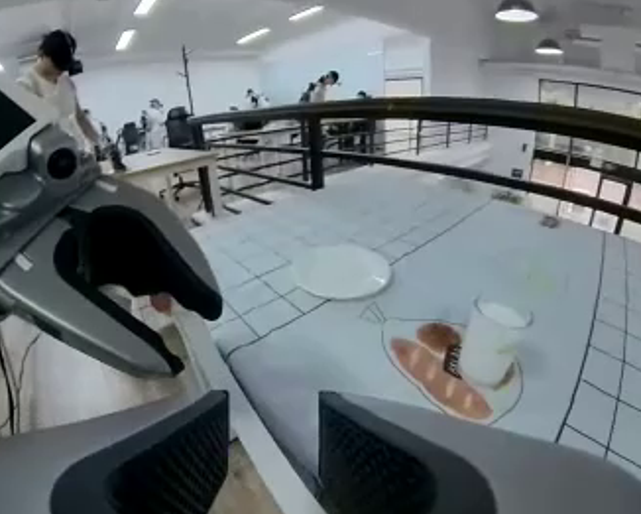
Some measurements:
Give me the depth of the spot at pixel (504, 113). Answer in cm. 70.4
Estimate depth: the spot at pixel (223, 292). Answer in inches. 16.3
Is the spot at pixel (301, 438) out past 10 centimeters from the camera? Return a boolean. True
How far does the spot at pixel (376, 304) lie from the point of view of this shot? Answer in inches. 15.4
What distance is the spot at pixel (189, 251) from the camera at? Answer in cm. 16.1
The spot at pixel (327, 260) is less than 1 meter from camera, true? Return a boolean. True
